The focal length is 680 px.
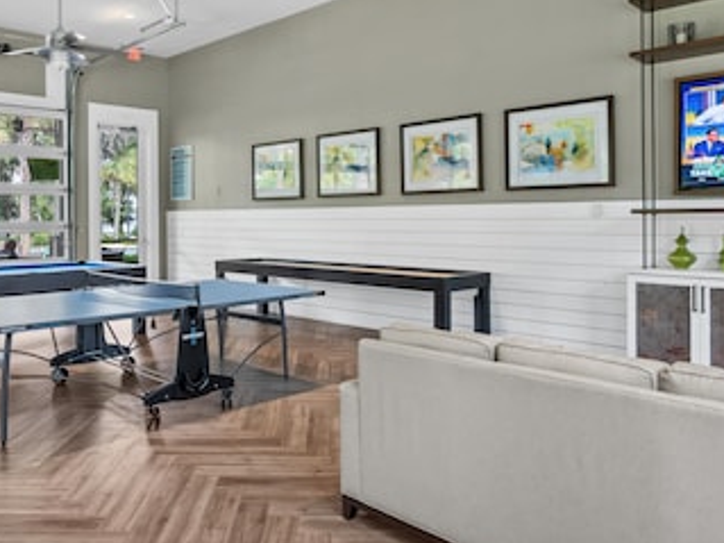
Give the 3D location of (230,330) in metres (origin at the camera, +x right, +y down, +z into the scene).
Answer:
(-1.27, 0.55, 6.48)

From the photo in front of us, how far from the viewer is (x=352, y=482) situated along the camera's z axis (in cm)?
267

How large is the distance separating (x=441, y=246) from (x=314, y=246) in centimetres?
169

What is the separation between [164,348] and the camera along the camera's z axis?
18.6 feet

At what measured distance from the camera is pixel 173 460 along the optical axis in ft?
10.9

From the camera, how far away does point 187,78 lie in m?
8.88

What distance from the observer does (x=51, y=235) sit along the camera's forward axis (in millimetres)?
8226

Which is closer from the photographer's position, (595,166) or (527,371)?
(527,371)

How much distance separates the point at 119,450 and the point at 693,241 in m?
3.90

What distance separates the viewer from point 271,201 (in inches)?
312

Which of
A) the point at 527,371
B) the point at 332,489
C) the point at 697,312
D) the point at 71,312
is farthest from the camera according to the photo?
the point at 697,312

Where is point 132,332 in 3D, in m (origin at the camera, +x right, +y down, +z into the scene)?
(-2.12, 0.55, 6.20)

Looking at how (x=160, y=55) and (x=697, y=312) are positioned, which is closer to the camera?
(x=697, y=312)

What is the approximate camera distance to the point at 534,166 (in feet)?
18.4

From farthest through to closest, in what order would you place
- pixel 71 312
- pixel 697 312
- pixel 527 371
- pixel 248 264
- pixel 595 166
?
pixel 248 264
pixel 595 166
pixel 697 312
pixel 71 312
pixel 527 371

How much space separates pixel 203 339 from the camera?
4.10 metres

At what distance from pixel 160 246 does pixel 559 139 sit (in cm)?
582

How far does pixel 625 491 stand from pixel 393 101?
5189 mm

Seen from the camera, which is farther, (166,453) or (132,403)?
(132,403)

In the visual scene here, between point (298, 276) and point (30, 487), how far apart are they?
3833 millimetres

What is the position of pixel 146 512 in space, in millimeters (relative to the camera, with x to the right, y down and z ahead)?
(-867, 949, 2751)

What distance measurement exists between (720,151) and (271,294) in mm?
3098

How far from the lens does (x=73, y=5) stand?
688cm
